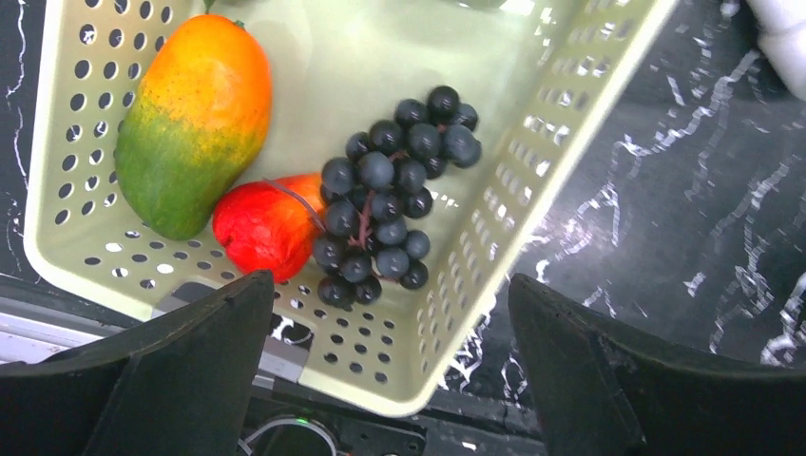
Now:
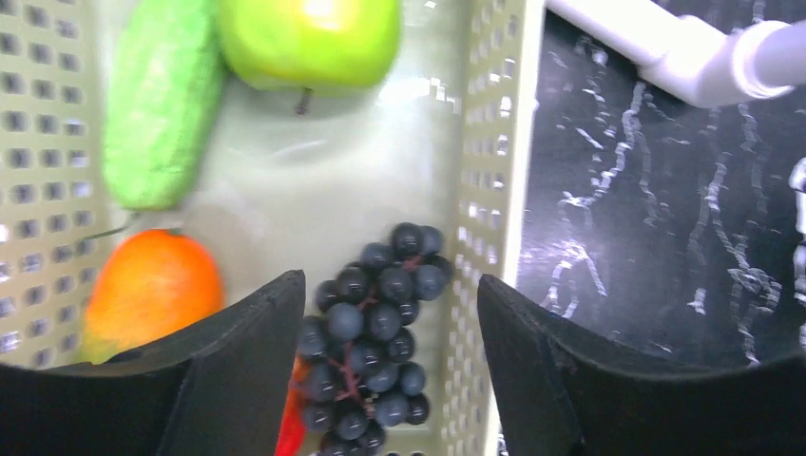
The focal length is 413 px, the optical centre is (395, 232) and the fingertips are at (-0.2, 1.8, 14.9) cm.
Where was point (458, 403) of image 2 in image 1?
[446, 291]
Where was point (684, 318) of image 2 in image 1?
[673, 293]
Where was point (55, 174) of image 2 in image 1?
out of view
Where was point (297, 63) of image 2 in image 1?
out of view
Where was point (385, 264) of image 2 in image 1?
[418, 121]
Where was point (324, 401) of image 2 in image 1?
[339, 235]
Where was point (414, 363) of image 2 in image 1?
[423, 232]
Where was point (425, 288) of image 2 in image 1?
[453, 146]
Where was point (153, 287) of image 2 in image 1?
[209, 67]
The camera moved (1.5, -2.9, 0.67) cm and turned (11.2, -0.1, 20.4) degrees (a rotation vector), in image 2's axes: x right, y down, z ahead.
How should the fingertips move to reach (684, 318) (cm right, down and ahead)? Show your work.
In image 1: (673, 293)
Lens distortion: small
Without the rotation = (673, 293) rotated by (-11.2, 0.1, -20.4) degrees = (699, 271)
Parallax in y = 271 - 318 = -47 px
Pixels from centre = 271 - 232 = 39 px
Depth = (focal length * move down - pixels from centre * move ahead) / parallax = (413 * (-2.9) - 39 * 0.67) / (-47) = (-1197.7 - 26.13) / (-47) = -1223.83 / (-47) = 26.0 cm
Right of the camera ~ 18.5 cm
Down from the camera ~ 5.6 cm
From the fingertips = (right, down, depth) - fingertips = (18.5, 5.6, 26.0) - (-0.2, 1.8, 14.9) = (18.7, 3.8, 11.1) cm
Would closing now pinch that exact spot? no
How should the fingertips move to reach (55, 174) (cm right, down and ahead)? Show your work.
In image 1: out of view, so can't triangulate
Estimated depth ~ 18.9 cm
Right of the camera ~ -15.8 cm
Down from the camera ~ -2.7 cm
From the fingertips = (right, down, depth) - fingertips = (-15.8, -2.7, 18.9) - (-0.2, 1.8, 14.9) = (-15.6, -4.5, 4.0) cm
Would closing now pinch that exact spot? no
